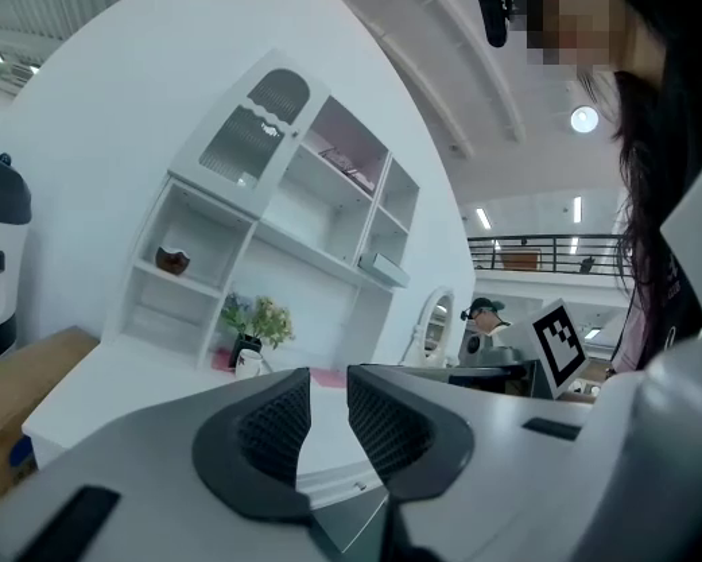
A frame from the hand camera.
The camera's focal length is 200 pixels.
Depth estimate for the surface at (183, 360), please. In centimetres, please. Roughly 48.7 centimetres.
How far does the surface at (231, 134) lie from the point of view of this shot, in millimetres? Roughly 457 millimetres.
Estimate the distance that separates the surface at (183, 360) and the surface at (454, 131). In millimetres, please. Roughly 6034 millimetres.
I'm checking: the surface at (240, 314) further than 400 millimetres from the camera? Yes.
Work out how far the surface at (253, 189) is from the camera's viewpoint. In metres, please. Roughly 0.523 metres.
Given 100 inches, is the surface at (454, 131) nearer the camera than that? No.
